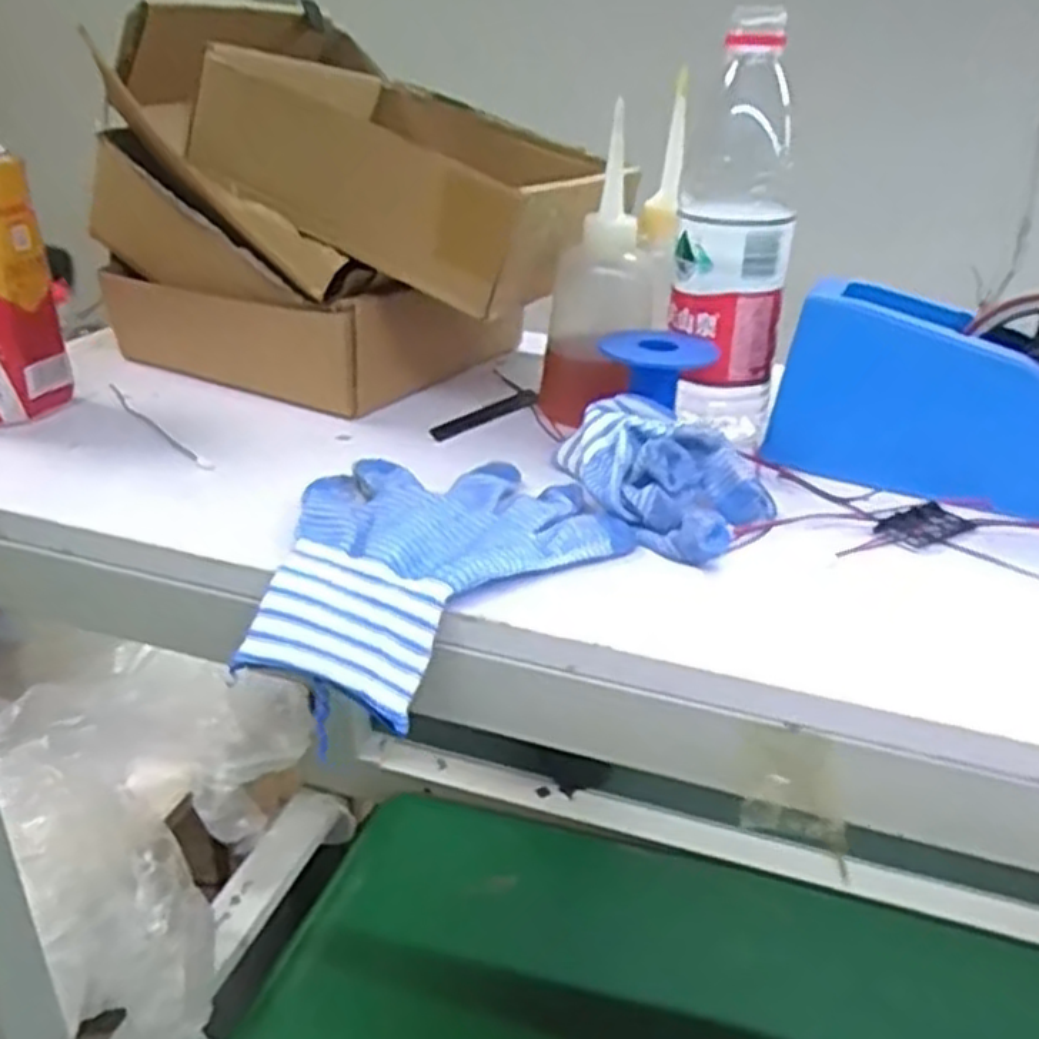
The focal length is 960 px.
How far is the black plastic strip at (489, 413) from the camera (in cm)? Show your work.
Opposite edges: (432, 438), (535, 393)
Real size ~ 6.8 cm
Size in the image = sqrt((535 - 432)**2 + (438 - 393)**2) = 112 px
Distance from the camera = focal length * real size / size in the image = 960 * 6.8 / 112 = 58.3 cm
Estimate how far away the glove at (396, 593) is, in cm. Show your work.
Opposite edges: (321, 735), (600, 507)
Real size ~ 15.9 cm
Size in the image = sqrt((600 - 321)**2 + (735 - 507)**2) = 360 px
Distance from the camera = focal length * real size / size in the image = 960 * 15.9 / 360 = 42.4 cm
